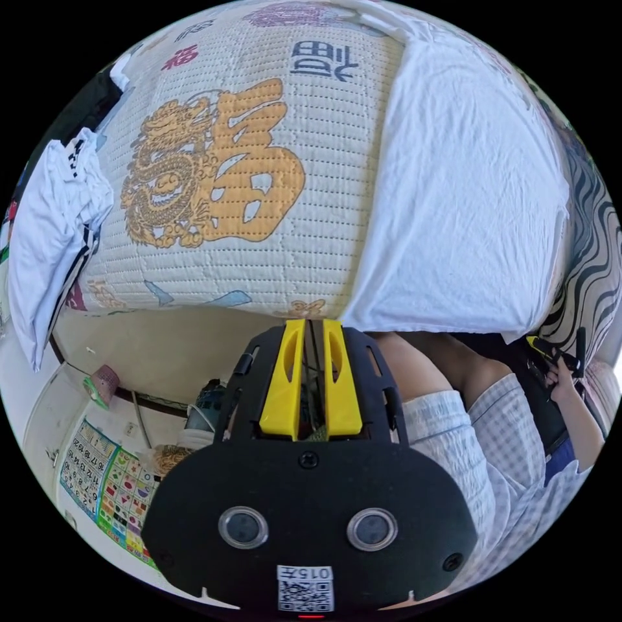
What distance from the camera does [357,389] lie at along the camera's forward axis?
74 millimetres

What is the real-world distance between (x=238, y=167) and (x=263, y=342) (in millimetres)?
148

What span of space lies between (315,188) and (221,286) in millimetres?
122

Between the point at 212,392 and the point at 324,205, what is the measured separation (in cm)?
95.2

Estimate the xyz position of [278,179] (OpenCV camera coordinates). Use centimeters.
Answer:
(-2.9, -11.5, 12.5)

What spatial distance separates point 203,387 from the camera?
886 millimetres

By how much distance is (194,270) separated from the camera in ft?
0.475

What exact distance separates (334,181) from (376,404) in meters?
0.165

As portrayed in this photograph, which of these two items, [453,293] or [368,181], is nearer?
[368,181]

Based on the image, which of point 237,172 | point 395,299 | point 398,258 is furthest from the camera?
point 395,299

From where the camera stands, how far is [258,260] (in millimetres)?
150

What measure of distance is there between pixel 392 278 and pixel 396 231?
0.155 ft

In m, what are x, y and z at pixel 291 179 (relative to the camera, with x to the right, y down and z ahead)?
(-0.019, -0.115, 0.126)

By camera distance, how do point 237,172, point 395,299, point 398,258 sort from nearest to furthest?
point 237,172 < point 398,258 < point 395,299

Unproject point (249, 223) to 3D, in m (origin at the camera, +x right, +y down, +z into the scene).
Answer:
(-0.054, -0.078, 0.136)

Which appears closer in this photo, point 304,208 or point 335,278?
point 304,208

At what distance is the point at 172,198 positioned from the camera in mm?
114

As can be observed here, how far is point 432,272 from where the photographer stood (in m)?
0.173

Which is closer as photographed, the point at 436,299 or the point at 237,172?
the point at 237,172

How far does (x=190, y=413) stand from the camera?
0.675m

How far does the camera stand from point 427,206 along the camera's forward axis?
0.140 metres

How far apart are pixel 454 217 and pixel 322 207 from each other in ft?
0.494

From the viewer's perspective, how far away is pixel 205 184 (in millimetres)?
117
